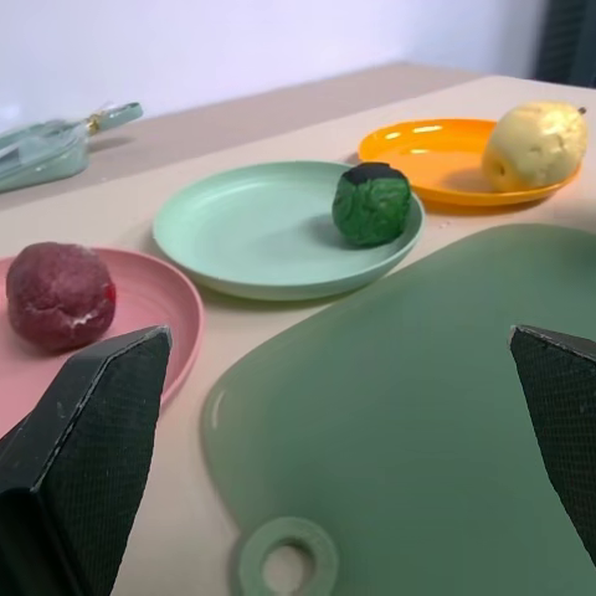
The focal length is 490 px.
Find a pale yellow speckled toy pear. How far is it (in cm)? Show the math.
Pixel: (537, 145)
Endpoints: (485, 153), (586, 137)
Apparent size = sqrt((586 - 485)^2 + (153 - 137)^2) = 102 px
Actual size: about 7.9 cm
Distance = focal length * actual size / apparent size = 490 * 7.9 / 102 = 38.0 cm
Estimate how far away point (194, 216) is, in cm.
40.0
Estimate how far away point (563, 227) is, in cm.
37.7
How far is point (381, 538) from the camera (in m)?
0.181
